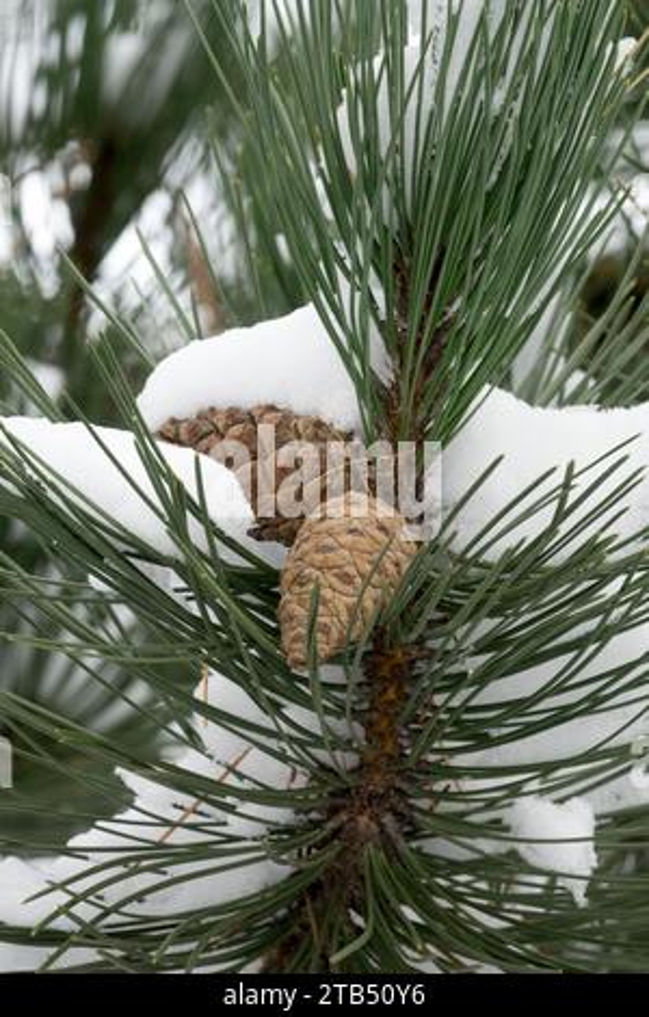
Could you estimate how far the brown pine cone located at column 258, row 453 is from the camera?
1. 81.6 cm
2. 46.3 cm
1
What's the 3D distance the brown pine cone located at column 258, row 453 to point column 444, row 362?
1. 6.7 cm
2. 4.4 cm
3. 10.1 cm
1
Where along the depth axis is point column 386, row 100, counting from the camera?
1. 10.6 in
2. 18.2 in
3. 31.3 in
3
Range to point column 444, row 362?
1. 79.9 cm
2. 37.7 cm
1
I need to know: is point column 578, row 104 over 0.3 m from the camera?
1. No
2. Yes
2
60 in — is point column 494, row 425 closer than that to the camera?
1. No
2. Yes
2
